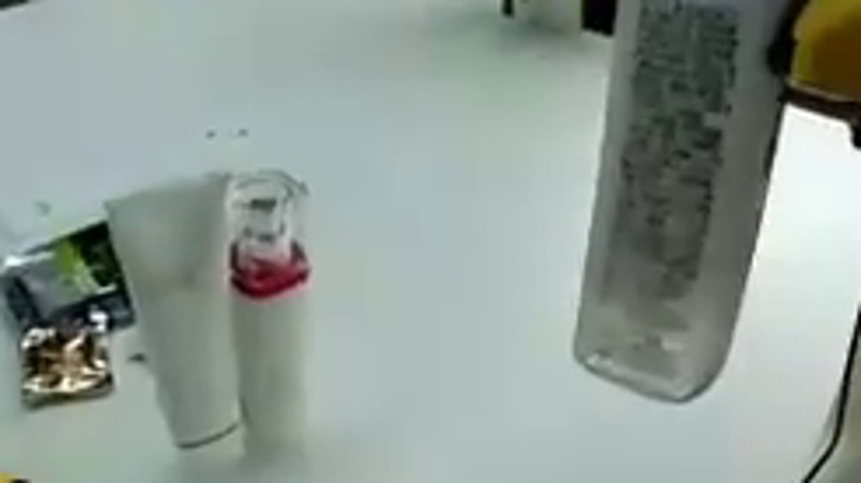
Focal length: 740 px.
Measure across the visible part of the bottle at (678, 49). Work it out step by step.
Actual size ≈ 2.5 cm
Edge pixels: (615, 42), (772, 61)
Size in the image = √((772 − 615)² + (61 − 42)²) = 158 px
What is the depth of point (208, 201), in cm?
30.5
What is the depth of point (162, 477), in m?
0.361
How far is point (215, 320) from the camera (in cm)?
32.8
